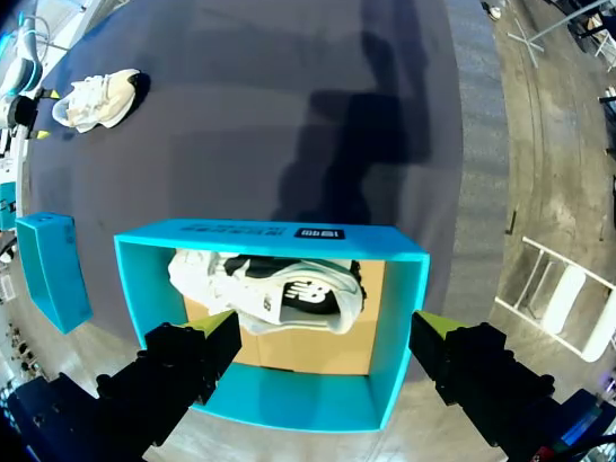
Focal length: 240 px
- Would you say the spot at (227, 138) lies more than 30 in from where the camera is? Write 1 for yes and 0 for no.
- 0
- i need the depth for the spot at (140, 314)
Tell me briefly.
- The distance between the lens and the spot at (140, 314) is 10.9 in.
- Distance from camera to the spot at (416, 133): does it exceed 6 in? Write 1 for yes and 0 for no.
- 1
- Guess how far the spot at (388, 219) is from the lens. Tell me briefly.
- The camera sees the spot at (388, 219) at a depth of 13.2 in.
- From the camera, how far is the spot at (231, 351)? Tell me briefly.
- The spot at (231, 351) sits 4.0 in from the camera.
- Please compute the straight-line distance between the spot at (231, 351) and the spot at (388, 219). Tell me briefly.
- Straight-line distance, the spot at (231, 351) to the spot at (388, 219): 11.4 in.
